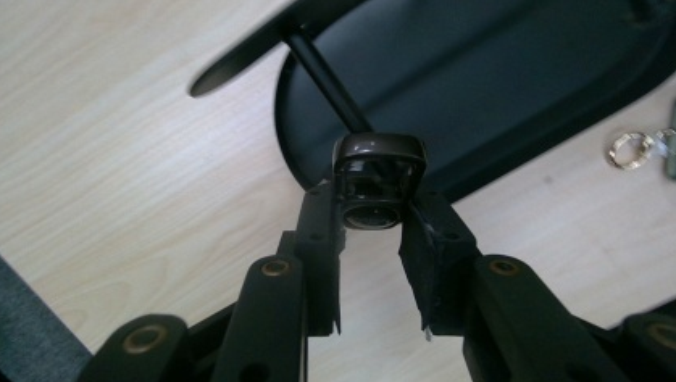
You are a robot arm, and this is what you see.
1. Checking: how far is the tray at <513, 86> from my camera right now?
25 centimetres
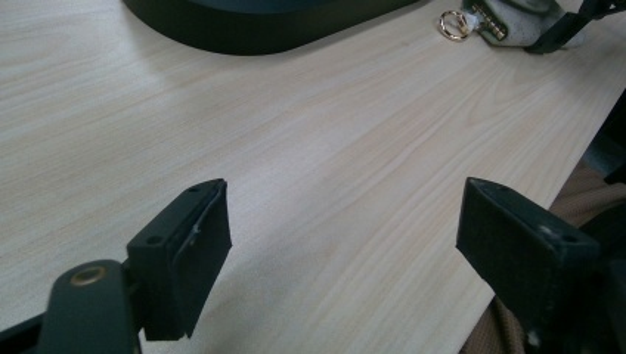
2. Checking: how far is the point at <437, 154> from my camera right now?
20 centimetres
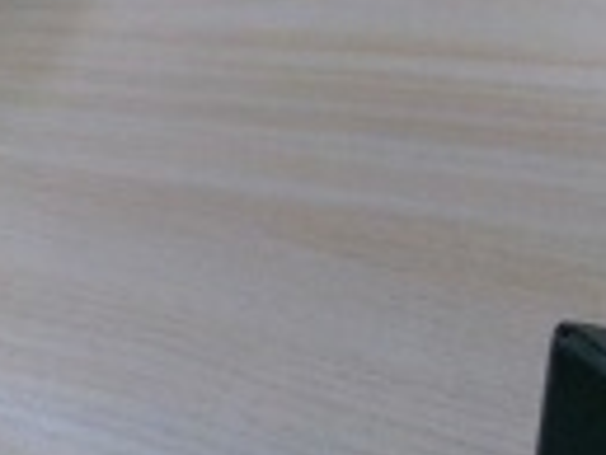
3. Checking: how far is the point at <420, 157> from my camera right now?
18 centimetres
